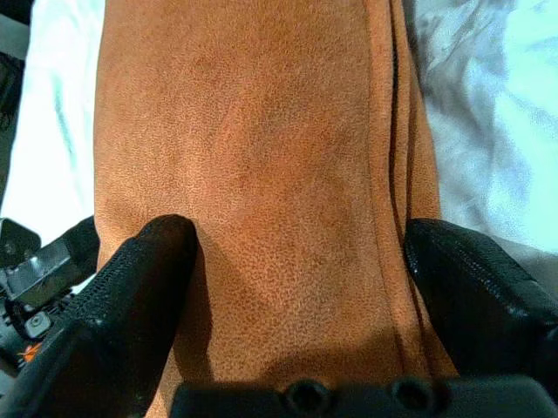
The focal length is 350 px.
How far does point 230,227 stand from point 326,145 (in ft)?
0.110

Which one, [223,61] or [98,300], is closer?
[98,300]

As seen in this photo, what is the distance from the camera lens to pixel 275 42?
101 millimetres

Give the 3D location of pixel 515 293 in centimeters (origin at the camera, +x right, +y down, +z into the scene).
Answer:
(4.3, 1.6, 6.3)

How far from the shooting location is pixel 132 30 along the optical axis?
13.4 centimetres

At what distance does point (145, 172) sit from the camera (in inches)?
4.56

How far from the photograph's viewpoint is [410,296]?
0.087m

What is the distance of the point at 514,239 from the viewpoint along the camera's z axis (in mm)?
105

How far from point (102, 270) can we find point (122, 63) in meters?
0.095

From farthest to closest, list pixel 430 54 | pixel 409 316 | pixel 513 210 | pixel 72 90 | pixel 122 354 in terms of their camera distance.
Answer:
pixel 72 90 > pixel 430 54 > pixel 513 210 > pixel 409 316 > pixel 122 354

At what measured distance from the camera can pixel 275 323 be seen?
3.26 inches

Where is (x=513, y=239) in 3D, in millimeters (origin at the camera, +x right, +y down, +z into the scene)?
(71, 10, 105)

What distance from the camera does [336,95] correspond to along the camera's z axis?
0.098 m

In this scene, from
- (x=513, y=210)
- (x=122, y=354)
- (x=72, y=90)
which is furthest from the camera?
(x=72, y=90)

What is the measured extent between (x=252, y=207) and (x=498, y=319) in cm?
5.8

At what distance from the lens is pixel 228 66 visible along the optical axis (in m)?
0.105

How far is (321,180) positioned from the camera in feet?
0.299

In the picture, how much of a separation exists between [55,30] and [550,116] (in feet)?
1.938

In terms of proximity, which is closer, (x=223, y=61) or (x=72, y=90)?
(x=223, y=61)

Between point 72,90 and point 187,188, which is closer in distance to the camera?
point 187,188

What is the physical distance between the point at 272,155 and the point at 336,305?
0.136 ft

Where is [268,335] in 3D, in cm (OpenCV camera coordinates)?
(-0.2, 3.0, 8.3)

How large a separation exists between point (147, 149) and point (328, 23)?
0.069m
